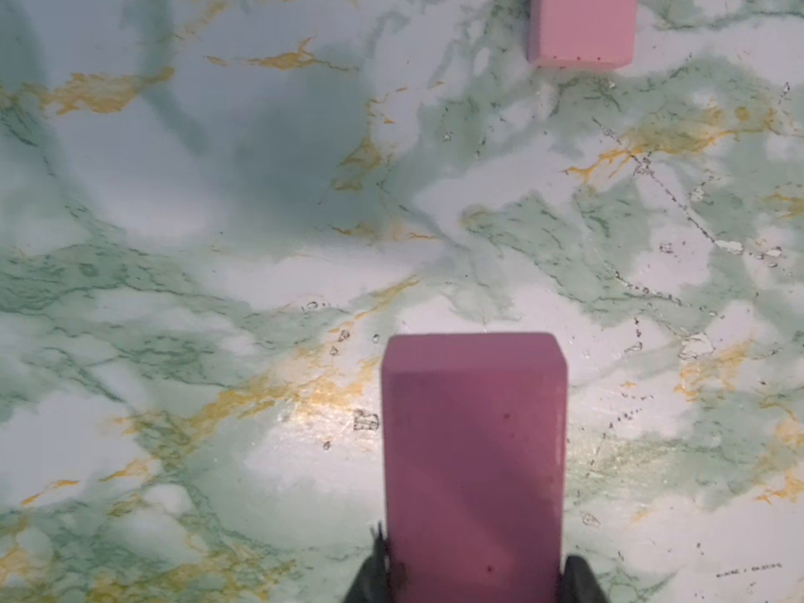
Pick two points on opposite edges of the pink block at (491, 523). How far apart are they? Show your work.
Physical size ≈ 2.6 cm
Opposite edges: (388, 525), (561, 522)
Size in the image = √((561 - 388)² + (525 - 522)²) = 173 px
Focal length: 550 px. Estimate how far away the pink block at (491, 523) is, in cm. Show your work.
Depth = focal length × physical size / size in the image = 550 × 2.6 / 173 = 8.3 cm
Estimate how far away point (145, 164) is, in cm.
17.1
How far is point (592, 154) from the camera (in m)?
0.189
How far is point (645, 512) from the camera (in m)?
0.215
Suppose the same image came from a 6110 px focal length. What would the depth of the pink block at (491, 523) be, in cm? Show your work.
Depth = focal length × physical size / size in the image = 6110 × 2.6 / 173 = 91.8 cm
